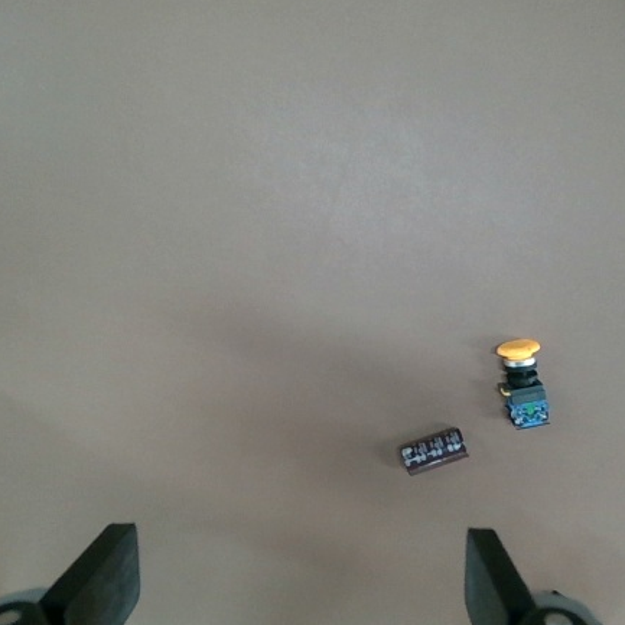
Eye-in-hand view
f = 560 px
How far away from the fingertips is the dark brown cylinder? Round it. 39 centimeters
What's the forward offset of the orange-yellow capped button from the fingertips along the tool axis? Round it. 35 centimeters
Is the orange-yellow capped button on the left or right of the gripper as seen in the photo? Right
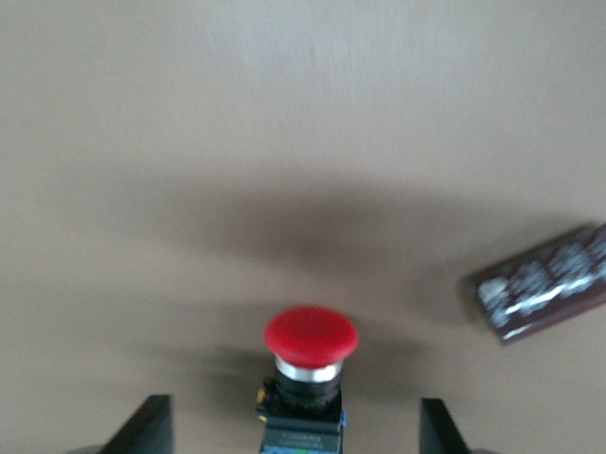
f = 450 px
How far away from the fingertips is the dark brown cylinder? Round it. 11 centimeters
What's the forward offset of the button from the fingertips along the tool axis? Round it. 2 centimeters
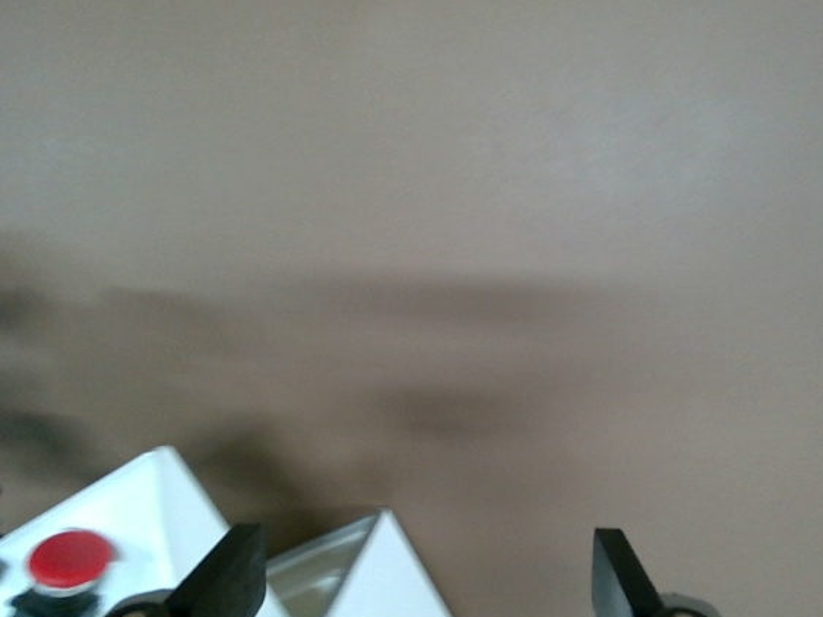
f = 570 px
How far away from the fingertips is the button at 66,559? Round it. 25 centimeters
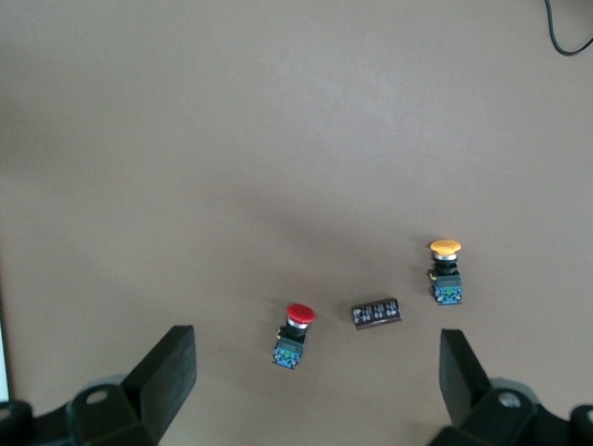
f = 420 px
How far away from the fingertips is the dark brown cylinder? Round it. 40 centimeters
